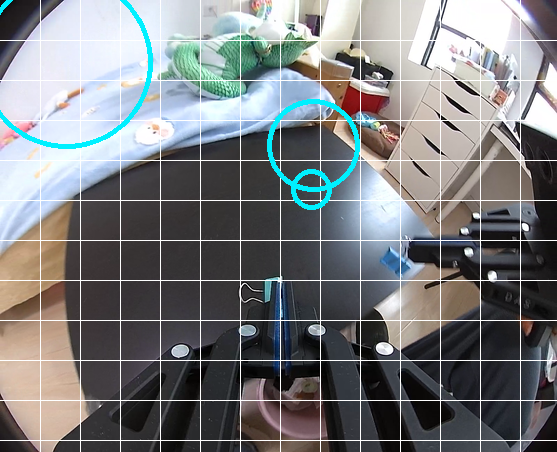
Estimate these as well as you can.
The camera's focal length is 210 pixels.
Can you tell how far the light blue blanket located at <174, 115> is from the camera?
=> approx. 350 mm
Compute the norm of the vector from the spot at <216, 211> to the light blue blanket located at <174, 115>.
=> approx. 259 mm
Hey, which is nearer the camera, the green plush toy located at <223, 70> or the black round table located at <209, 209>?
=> the black round table
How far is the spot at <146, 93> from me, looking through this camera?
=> approx. 504 mm
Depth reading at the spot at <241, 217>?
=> approx. 288 mm
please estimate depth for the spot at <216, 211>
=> approx. 287 mm
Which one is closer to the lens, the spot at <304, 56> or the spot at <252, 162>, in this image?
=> the spot at <252, 162>
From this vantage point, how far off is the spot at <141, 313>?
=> approx. 196 mm
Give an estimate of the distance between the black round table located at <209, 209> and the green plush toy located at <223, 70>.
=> approx. 360 mm
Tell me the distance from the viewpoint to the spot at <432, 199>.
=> approx. 872 mm
